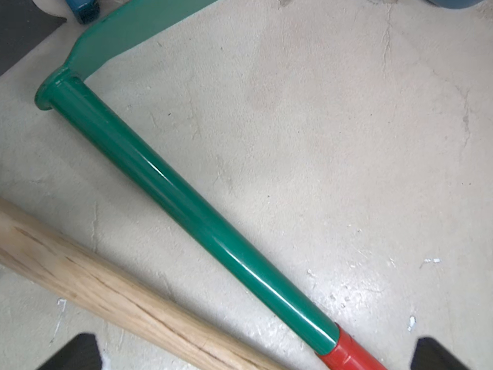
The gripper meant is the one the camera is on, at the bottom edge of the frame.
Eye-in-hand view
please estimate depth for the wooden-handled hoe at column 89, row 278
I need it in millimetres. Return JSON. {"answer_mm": 179}
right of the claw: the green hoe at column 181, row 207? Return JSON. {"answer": false}
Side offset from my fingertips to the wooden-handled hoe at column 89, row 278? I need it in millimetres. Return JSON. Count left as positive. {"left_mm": 93}
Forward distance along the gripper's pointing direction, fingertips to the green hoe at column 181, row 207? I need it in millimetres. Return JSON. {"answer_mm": 105}
